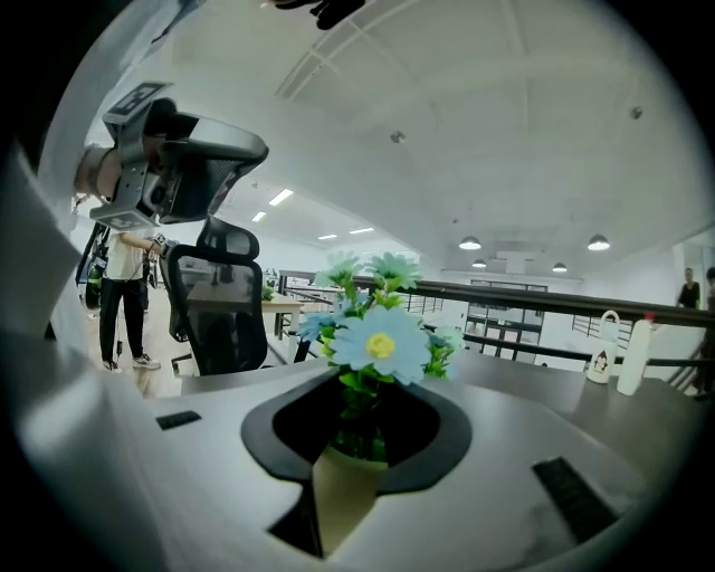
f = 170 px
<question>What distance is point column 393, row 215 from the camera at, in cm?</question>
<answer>369.3 cm</answer>
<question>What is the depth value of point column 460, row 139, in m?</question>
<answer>2.003 m</answer>
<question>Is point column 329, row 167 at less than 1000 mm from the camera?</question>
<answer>no</answer>
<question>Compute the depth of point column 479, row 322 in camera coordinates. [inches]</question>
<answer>267.0 in</answer>
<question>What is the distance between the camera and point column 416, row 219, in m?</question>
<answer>4.328 m</answer>
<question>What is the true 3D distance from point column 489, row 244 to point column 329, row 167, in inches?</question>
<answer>236.3 in</answer>
